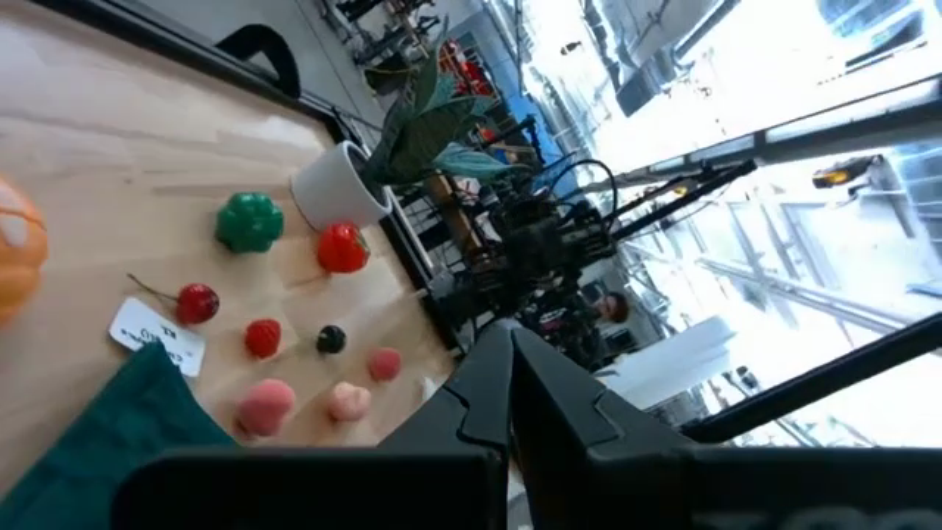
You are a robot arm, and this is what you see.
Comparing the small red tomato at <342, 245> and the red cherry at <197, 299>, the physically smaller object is the red cherry.
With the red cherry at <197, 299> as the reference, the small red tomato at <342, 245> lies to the right in the picture.
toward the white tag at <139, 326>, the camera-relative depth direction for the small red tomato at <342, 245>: closer
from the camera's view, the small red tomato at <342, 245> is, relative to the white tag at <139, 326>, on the right.
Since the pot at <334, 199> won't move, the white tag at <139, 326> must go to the right in the image to meet it.
